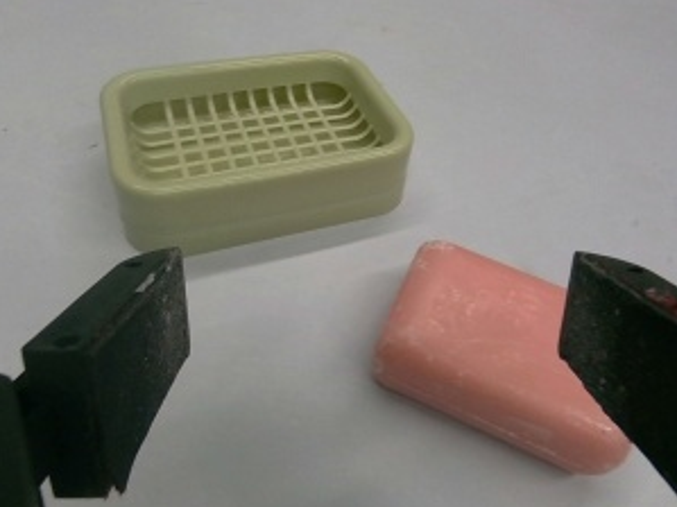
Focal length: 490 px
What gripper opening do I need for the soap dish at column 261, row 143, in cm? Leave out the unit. 11.8
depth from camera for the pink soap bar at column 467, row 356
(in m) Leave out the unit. 0.144
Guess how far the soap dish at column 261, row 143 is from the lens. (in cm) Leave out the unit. 21.8
